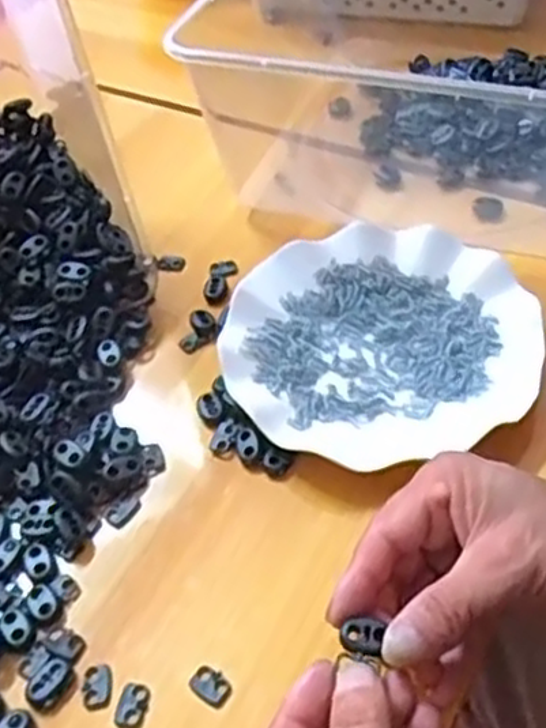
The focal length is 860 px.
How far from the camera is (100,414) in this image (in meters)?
0.506

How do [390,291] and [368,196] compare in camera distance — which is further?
[368,196]

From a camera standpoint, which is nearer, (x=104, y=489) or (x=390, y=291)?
(x=104, y=489)

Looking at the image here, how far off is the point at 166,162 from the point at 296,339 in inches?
8.55

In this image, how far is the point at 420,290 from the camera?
0.534 m

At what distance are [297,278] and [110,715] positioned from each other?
26.6 centimetres

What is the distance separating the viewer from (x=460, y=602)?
0.345 m

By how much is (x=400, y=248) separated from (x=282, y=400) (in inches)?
5.49

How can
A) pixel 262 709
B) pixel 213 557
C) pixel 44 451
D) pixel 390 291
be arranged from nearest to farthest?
pixel 262 709, pixel 213 557, pixel 44 451, pixel 390 291

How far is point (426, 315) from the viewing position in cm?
52.1

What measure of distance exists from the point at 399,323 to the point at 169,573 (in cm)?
19.7

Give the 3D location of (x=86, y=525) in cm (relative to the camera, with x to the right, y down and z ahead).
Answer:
(-9.4, 8.2, 46.3)

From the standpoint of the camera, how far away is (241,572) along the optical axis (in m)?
0.432

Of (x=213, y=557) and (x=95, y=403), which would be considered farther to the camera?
(x=95, y=403)

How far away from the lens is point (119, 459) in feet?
1.576

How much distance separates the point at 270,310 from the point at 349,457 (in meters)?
0.119

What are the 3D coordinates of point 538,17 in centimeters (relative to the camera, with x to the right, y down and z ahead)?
(27.1, -35.5, 82.8)

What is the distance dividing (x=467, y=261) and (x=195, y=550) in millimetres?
243

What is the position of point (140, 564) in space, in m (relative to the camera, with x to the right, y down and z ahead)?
(-0.065, 0.099, 0.449)

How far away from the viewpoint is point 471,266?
533mm

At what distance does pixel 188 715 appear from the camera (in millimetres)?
397

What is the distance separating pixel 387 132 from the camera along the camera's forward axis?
0.657 metres

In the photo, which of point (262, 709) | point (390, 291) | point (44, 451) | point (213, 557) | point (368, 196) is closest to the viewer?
point (262, 709)
